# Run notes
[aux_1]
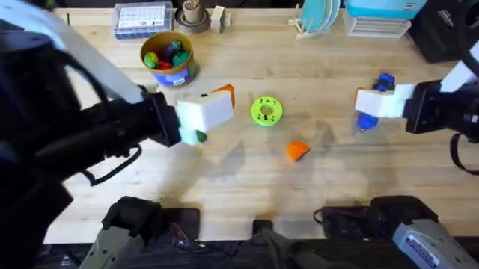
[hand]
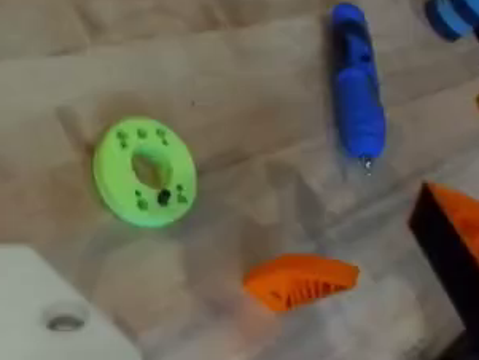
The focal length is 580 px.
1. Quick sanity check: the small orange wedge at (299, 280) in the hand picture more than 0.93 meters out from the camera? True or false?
False.
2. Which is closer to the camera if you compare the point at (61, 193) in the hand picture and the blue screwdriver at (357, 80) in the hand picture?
point at (61, 193) in the hand picture
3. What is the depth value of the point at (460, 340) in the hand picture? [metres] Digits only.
0.631
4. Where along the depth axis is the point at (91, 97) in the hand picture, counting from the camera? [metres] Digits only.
0.465
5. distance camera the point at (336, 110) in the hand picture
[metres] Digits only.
0.666
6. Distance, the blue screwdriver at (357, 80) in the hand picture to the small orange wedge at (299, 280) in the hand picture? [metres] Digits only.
0.280
